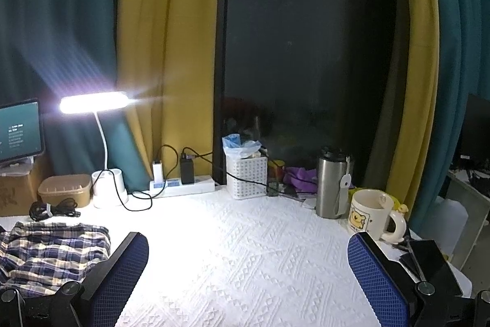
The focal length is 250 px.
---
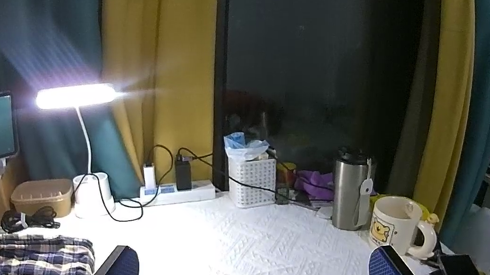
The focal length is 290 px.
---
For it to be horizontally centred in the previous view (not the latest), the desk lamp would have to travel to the right.
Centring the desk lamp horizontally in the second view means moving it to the right.
